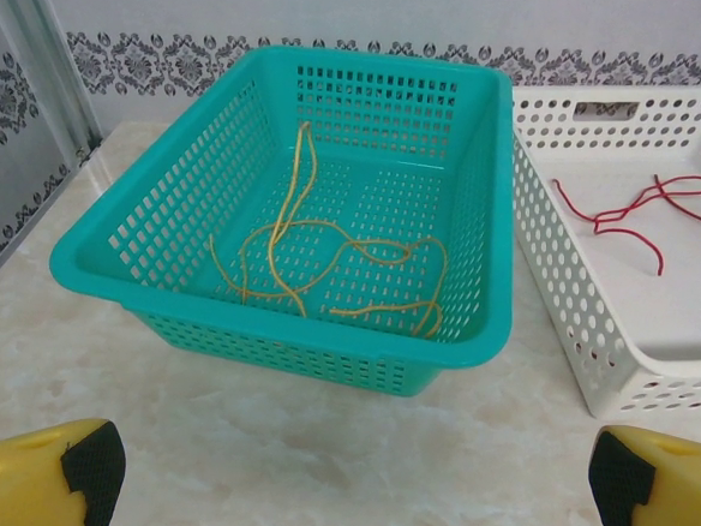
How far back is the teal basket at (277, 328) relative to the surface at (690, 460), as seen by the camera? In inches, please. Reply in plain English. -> My estimate is 6.4 in.
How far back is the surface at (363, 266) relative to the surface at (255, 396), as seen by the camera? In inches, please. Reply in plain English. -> My estimate is 3.3 in.
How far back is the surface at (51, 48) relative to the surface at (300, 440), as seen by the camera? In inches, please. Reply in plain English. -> My estimate is 8.6 in.
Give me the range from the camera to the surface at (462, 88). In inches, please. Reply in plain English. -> Around 18.3 in.
